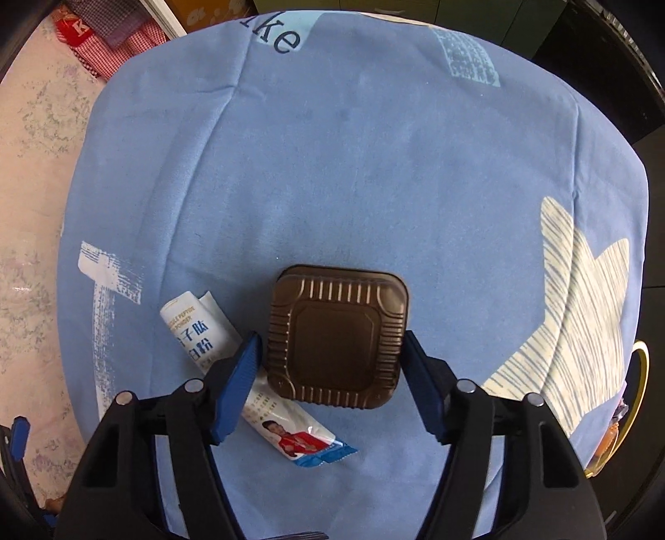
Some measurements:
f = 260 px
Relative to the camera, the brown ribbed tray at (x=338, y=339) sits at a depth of 10.0 centimeters.
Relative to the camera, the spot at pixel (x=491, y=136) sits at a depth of 12.1 centimeters.
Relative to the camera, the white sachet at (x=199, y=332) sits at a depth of 10.5 centimeters.
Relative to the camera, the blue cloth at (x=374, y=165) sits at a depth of 13.0 centimeters.
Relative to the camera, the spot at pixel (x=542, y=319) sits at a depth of 11.7 centimeters.
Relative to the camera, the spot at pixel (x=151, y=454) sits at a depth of 4.9 centimeters.
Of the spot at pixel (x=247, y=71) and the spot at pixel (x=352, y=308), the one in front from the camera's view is the spot at pixel (x=352, y=308).
